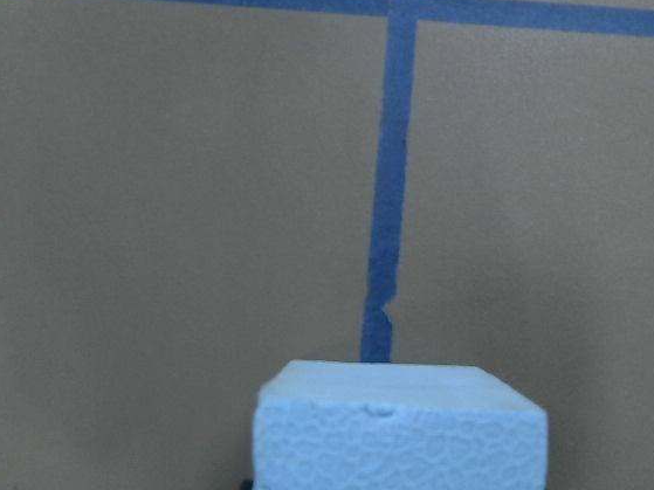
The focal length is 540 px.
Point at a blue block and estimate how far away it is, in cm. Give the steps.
Location: (337, 426)
Endpoints: (254, 425), (546, 425)
Size in pixels = 546 - 254 = 292 px
Physical size ≈ 5.7 cm
Distance = focal length × physical size / size in pixels = 540 × 5.7 / 292 = 10.5 cm
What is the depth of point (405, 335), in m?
0.170
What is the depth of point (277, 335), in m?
0.170
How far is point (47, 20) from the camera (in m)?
0.184
